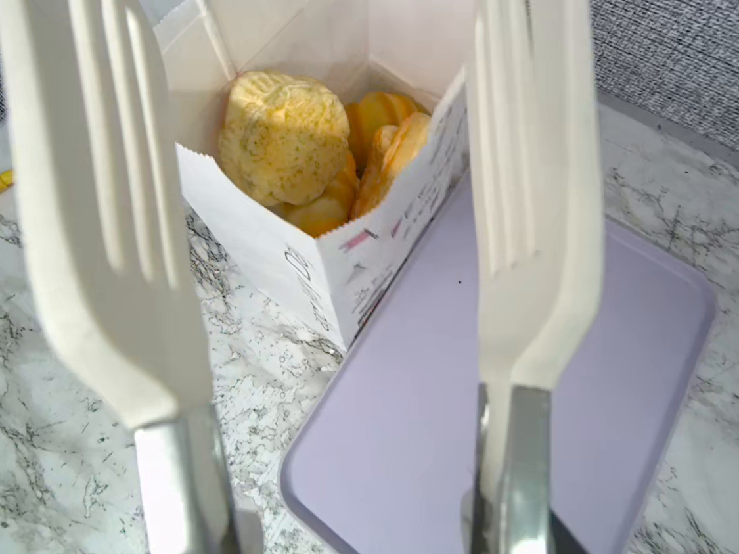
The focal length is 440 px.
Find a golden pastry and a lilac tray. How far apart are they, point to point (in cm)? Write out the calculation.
Golden pastry: at (282, 135), depth ~ 25.5 cm
Lilac tray: at (379, 461), depth ~ 38.7 cm
Difference in the image plane ~ 24.2 cm
Depth difference = 38.7 - 25.5 = 13.2 cm
Distance = sqrt(difference in the image plane**2 + depth difference**2) = sqrt(24.2**2 + 13.2**2) = 27.6 cm
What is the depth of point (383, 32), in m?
0.36
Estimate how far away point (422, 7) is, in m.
0.32
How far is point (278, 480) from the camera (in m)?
0.38
